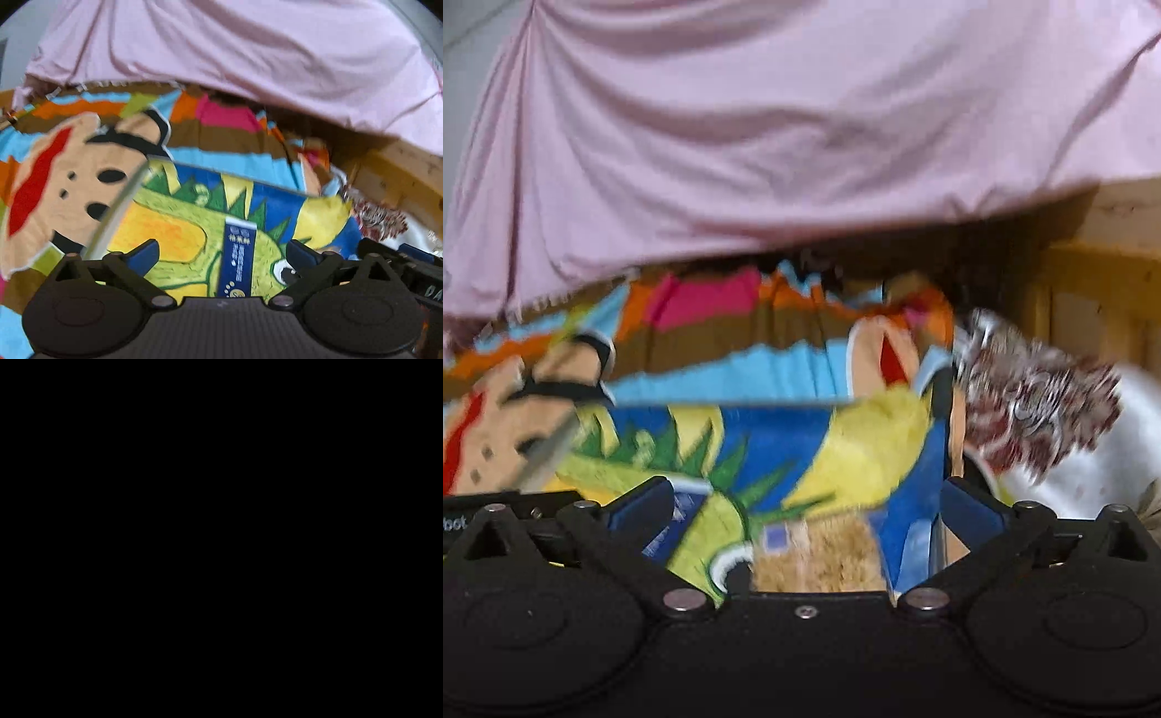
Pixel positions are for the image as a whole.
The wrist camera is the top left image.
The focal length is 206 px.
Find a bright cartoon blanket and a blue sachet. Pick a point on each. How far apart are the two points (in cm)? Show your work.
Bright cartoon blanket: at (83, 179), depth ≈ 25.4 cm
Blue sachet: at (239, 256), depth ≈ 23.8 cm
Gap in the image plane ≈ 24.6 cm
Depth gap = 25.4 - 23.8 = 1.6 cm
Distance = √(gap in the image plane² + depth gap²) = √(24.6² + 1.6²) = 24.7 cm
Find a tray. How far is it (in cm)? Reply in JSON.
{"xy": [116, 212], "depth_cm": 23.5}
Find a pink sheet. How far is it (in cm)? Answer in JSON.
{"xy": [249, 55], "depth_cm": 40.5}
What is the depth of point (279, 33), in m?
0.363
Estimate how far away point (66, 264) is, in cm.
7.1
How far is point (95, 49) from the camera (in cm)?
43.2
